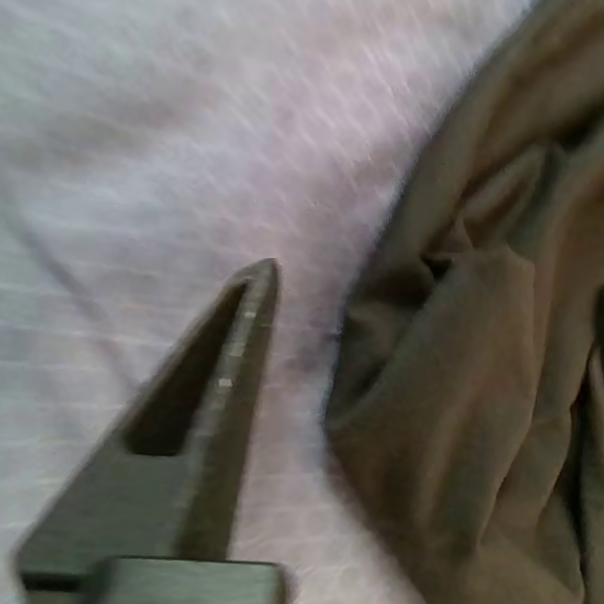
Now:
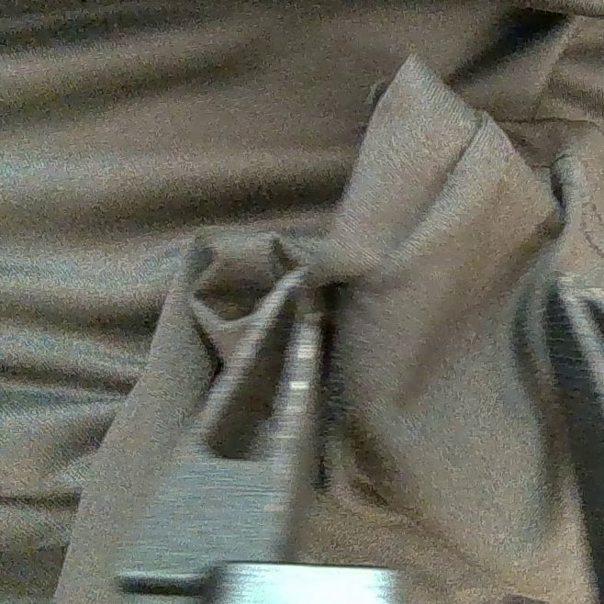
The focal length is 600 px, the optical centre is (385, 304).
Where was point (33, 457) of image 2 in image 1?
out of view
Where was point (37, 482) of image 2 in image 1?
out of view
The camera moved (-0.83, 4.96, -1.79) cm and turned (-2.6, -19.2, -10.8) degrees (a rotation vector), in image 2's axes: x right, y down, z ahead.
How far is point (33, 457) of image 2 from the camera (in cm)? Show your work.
Match in image 1: out of view, so can't triangulate
Depth by eye ~ 11.9 cm
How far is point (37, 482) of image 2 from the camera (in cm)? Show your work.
Match in image 1: out of view, so can't triangulate
Depth by eye ~ 12.0 cm
